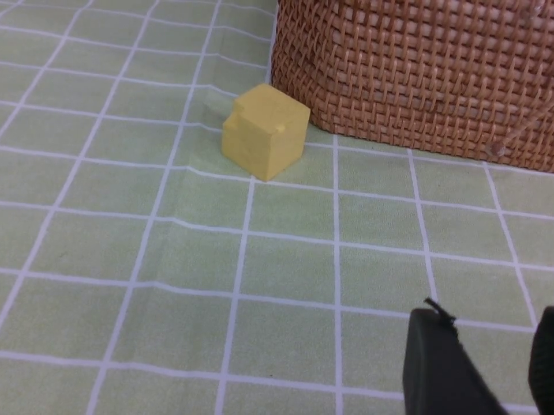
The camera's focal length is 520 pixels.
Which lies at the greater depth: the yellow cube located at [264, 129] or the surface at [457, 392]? the yellow cube located at [264, 129]
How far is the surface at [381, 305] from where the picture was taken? 24.8 cm
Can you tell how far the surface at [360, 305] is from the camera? 24.7 cm
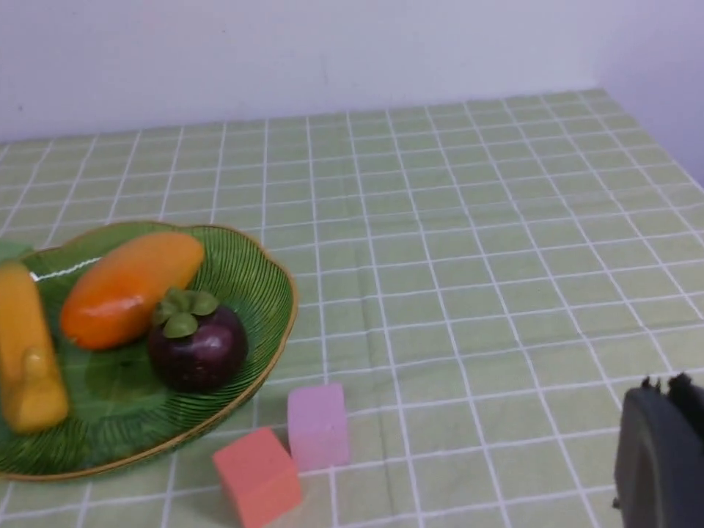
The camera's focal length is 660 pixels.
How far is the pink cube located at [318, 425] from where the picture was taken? 39.8 cm
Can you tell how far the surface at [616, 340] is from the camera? 48.1 cm
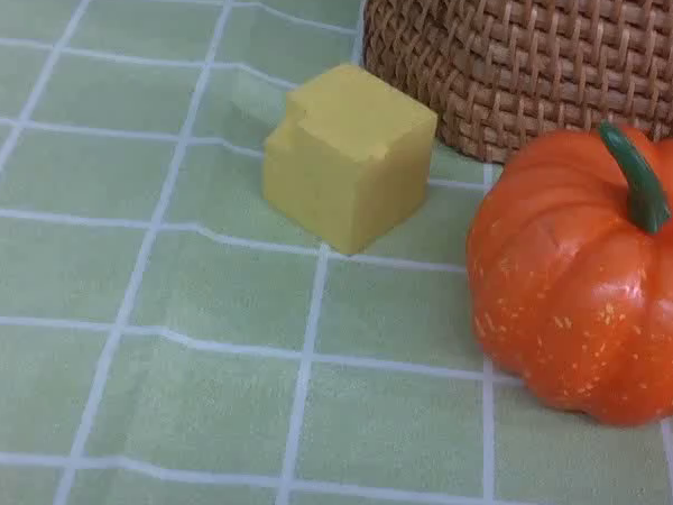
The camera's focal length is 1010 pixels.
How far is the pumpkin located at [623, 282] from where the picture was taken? 22.5 cm
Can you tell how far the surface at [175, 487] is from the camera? 23.7 cm
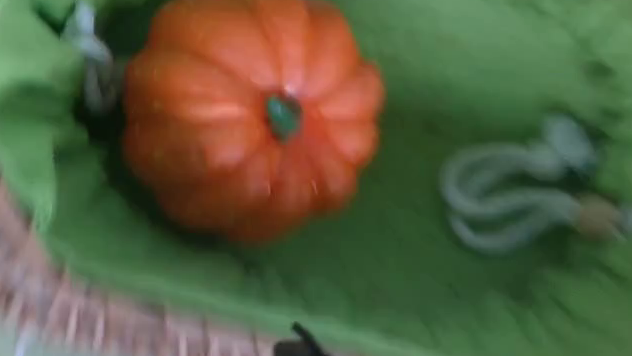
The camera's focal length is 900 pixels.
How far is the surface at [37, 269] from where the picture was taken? 18.6 cm
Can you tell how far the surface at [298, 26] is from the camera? 27.5 cm
